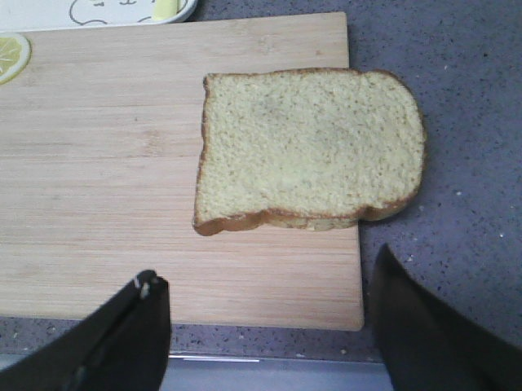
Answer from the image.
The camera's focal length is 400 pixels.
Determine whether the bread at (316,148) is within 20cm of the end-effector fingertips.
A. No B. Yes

B

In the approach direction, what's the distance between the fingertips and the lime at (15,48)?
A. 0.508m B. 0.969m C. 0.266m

C

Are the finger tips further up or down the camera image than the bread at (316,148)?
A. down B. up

A

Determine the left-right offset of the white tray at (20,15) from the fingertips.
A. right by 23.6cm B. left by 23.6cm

B

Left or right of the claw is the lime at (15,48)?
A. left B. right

A

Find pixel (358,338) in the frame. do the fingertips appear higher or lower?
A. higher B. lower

A

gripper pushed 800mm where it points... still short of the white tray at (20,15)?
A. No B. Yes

A

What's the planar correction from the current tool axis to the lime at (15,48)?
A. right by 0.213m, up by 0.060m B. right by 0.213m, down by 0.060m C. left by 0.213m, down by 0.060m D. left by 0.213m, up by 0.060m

D

